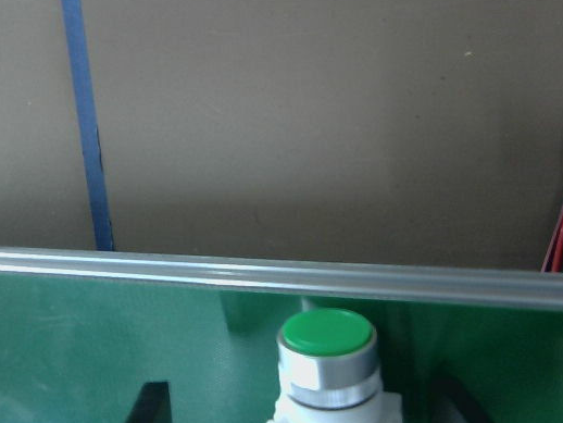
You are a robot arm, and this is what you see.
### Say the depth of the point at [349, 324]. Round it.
14 centimeters.

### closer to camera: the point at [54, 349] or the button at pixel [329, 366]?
That's the button at pixel [329, 366].

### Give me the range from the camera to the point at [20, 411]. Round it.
Somewhere near 21 centimeters.

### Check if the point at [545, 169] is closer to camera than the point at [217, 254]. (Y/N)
Y

